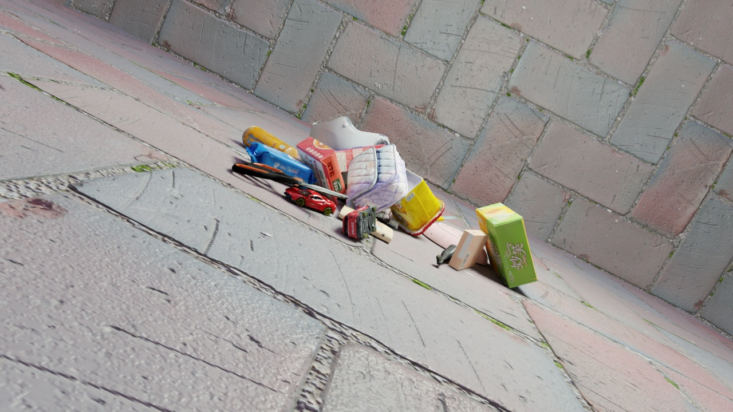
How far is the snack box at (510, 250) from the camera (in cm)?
126.5
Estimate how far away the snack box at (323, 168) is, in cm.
115.6
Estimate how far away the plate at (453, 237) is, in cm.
135.2
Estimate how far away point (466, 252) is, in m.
1.151
